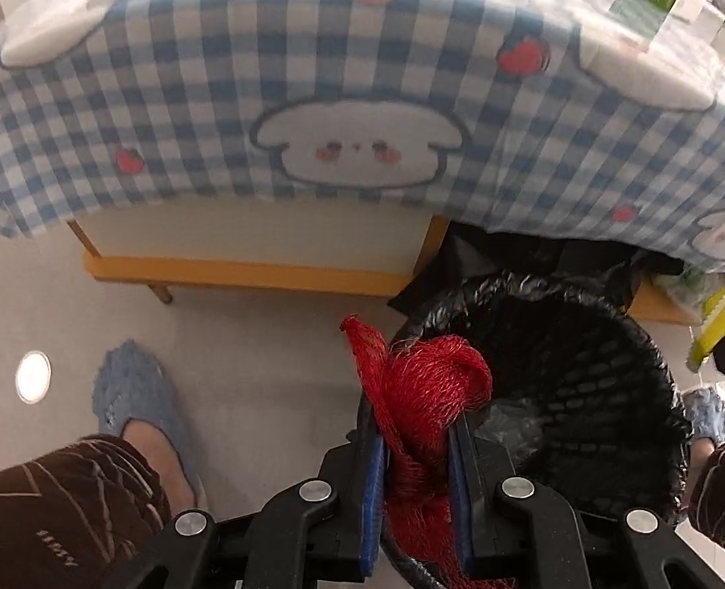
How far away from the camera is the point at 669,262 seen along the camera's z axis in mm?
383

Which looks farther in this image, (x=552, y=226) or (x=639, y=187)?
(x=552, y=226)

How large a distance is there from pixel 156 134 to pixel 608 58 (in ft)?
0.85

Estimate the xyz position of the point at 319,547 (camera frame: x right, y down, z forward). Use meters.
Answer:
(-0.009, 0.045, 0.062)

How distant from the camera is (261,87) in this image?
192 mm

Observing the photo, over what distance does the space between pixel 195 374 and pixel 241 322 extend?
0.328 ft

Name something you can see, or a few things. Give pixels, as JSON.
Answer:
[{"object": "bunched red mesh net bag", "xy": [431, 385]}, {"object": "black mesh waste bin", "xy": [587, 385]}]

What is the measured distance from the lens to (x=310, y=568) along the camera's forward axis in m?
0.06

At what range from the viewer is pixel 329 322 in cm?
57.1

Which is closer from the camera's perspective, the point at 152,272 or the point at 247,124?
the point at 247,124

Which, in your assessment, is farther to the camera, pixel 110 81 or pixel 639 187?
pixel 639 187

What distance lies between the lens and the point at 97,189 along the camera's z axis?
10.00 inches

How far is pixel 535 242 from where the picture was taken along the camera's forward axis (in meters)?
0.40

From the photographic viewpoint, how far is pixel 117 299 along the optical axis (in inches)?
22.22

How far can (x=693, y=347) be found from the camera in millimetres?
129

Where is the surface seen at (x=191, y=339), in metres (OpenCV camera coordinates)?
(-0.248, 0.061, 0.547)

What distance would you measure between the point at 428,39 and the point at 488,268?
0.27 metres

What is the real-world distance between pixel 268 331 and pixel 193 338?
0.11 m
